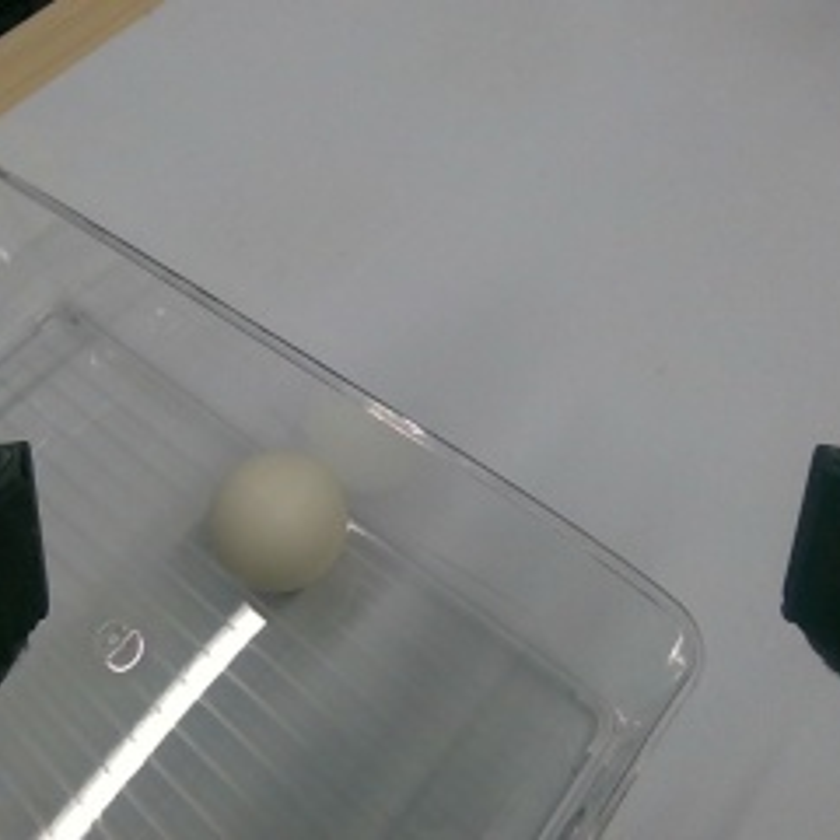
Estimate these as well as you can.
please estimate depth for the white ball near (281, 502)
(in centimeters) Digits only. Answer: 21.5
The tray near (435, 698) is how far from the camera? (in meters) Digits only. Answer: 0.218
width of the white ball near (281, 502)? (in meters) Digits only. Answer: 0.039
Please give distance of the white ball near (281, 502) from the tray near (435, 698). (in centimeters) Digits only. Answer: 7.2
